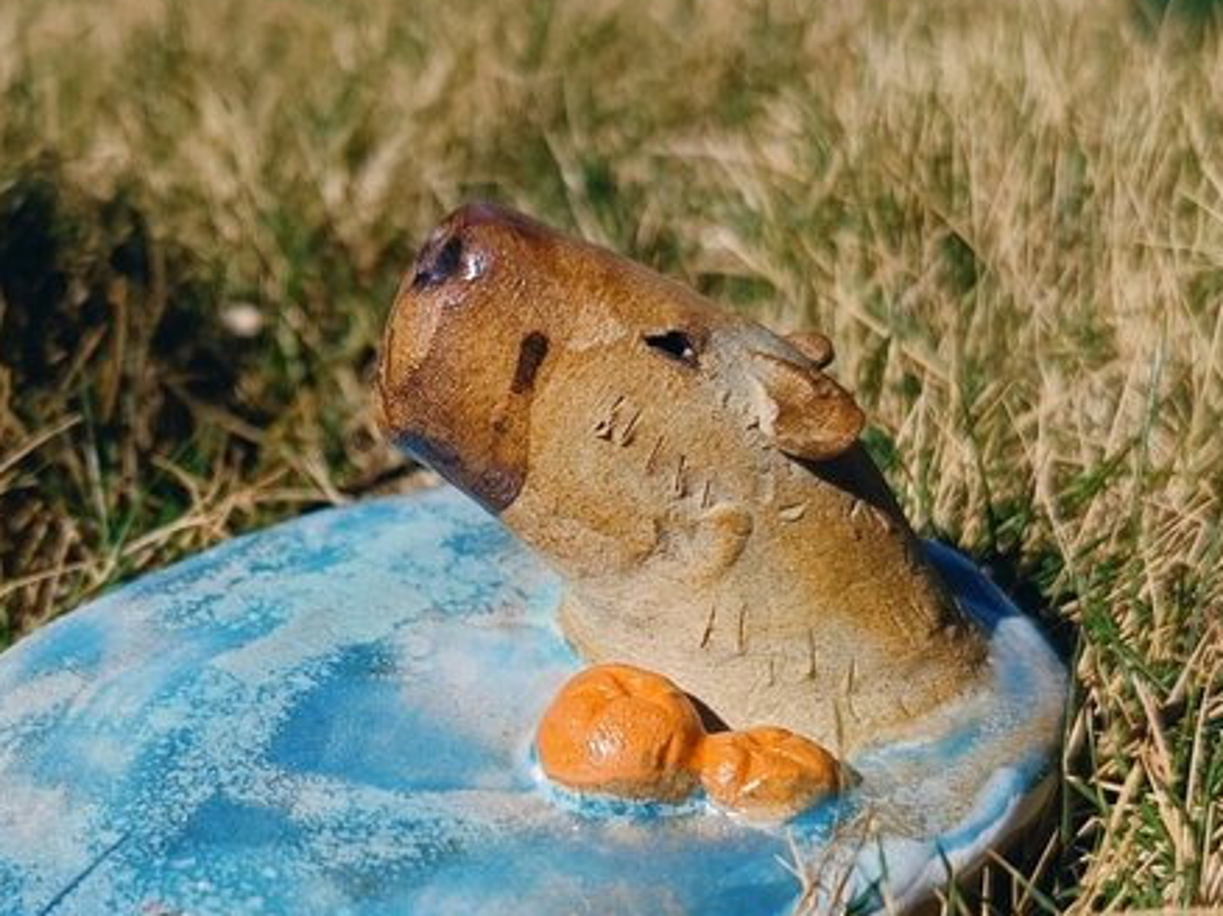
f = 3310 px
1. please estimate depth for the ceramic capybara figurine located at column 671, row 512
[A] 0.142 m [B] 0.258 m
B
